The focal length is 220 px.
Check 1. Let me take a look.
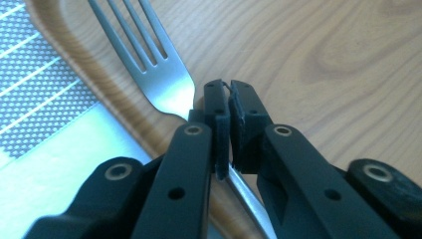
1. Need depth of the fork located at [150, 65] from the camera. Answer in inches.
Approximately 3.9 inches
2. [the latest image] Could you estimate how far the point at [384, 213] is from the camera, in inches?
Approximately 2.0 inches
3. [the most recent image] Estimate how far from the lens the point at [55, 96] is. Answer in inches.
Approximately 3.8 inches
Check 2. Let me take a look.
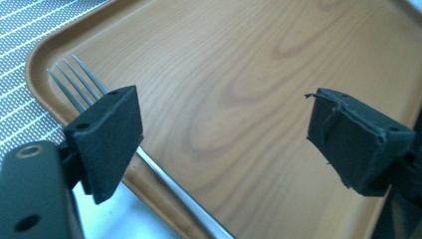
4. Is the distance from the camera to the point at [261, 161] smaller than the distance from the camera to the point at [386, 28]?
Yes
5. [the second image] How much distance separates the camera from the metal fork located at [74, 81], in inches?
Approximately 5.9 inches
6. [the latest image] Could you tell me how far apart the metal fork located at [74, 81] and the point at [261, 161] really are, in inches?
Approximately 5.8 inches
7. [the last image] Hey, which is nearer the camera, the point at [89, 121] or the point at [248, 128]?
The point at [89, 121]
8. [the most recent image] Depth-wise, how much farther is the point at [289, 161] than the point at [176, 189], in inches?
Approximately 1.1 inches
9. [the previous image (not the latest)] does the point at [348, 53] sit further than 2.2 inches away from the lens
Yes
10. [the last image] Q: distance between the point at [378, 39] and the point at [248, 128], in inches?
Approximately 8.4 inches
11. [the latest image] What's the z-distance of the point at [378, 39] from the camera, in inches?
Approximately 10.0 inches
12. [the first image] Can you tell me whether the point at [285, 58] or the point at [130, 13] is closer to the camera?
The point at [130, 13]
